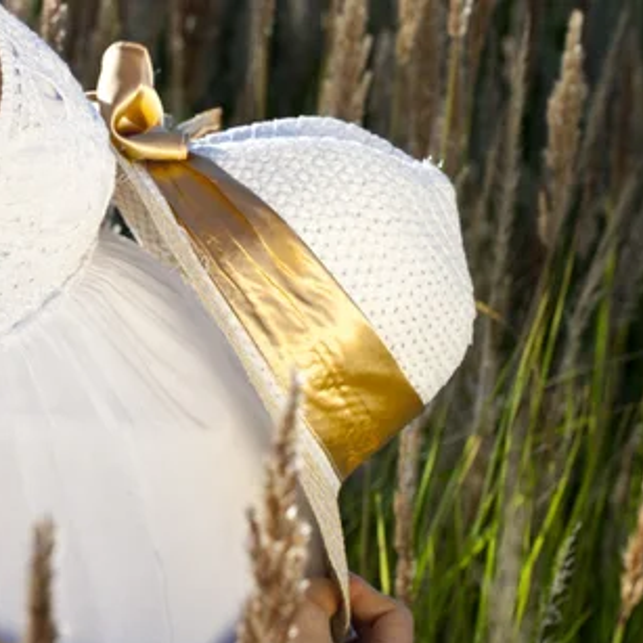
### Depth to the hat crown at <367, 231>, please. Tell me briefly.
Its depth is about 1.44 m.

